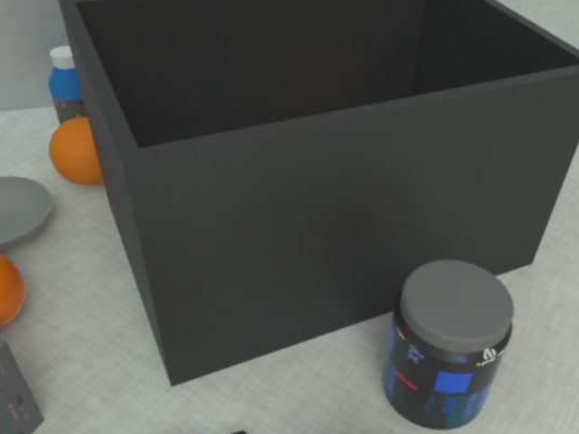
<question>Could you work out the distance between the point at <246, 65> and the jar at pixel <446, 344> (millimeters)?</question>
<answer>367 millimetres</answer>
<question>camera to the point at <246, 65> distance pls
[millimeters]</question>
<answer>632 millimetres</answer>
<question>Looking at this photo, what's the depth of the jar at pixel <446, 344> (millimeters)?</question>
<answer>397 millimetres</answer>
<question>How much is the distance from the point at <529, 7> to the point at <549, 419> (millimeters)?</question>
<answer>953 millimetres</answer>
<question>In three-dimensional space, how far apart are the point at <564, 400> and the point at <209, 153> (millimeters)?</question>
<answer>356 millimetres</answer>
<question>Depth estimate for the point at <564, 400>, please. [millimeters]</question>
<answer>482 millimetres</answer>
